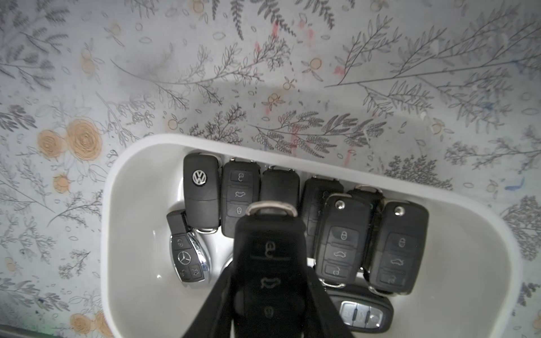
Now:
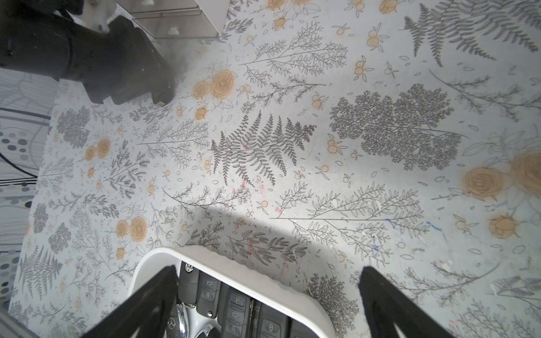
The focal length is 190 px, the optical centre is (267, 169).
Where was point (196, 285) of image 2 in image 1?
[217, 201]
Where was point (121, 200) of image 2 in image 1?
[32, 95]
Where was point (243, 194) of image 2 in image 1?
[275, 51]
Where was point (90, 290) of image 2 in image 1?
[26, 245]
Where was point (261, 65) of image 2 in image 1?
out of view
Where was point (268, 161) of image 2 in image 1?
out of view
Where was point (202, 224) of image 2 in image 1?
[205, 113]
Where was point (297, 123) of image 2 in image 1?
out of view
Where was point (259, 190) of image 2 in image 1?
[305, 41]
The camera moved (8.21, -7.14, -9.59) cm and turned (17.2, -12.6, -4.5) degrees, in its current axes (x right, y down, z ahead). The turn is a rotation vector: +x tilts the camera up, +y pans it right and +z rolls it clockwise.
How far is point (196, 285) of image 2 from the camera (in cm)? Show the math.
In image 1: (217, 201)
Lens distortion: small, but non-square pixels can throw off triangulation
Estimated depth ≈ 25.3 cm
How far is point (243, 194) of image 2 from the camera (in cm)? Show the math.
In image 1: (275, 51)
Lens distortion: small, but non-square pixels can throw off triangulation
Estimated depth ≈ 26.5 cm
